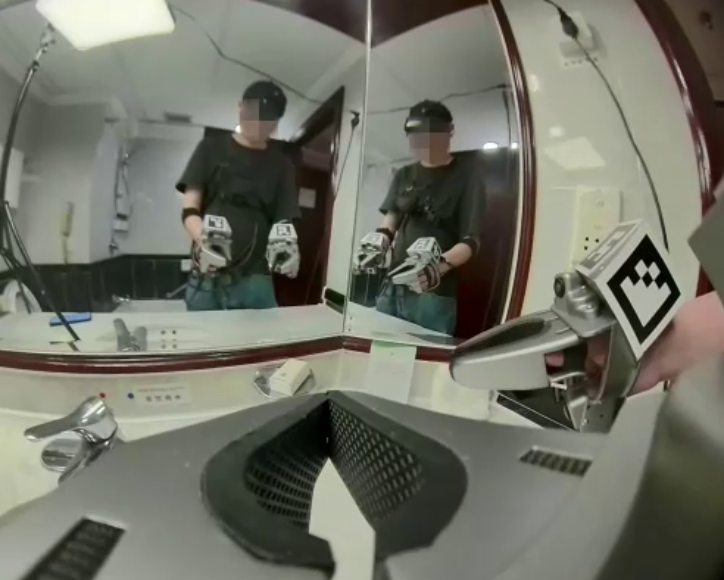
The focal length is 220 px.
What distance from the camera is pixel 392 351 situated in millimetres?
452

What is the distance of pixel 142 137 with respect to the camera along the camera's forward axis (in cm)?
117.5

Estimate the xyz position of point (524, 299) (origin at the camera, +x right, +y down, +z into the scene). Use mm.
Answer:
(365, 23, 456)

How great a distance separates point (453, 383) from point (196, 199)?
1032 mm

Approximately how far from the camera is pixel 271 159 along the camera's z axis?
78.6cm

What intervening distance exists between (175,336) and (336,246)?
765mm

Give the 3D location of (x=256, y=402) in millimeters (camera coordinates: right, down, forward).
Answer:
(-201, 228, 382)

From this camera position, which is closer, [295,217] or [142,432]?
[142,432]

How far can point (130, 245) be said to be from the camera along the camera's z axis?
1399mm

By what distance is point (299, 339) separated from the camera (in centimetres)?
42.2

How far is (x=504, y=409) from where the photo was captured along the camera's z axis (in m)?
0.46

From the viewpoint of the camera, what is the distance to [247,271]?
87.3 cm

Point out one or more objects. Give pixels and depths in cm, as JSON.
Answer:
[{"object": "dish", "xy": [265, 382], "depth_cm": 34.7}]

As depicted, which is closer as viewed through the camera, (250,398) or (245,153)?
(250,398)

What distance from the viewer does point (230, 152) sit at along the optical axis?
69.5cm

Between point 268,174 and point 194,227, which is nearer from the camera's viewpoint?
point 194,227

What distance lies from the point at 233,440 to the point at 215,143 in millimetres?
1029

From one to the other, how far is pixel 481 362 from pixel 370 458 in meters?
0.11
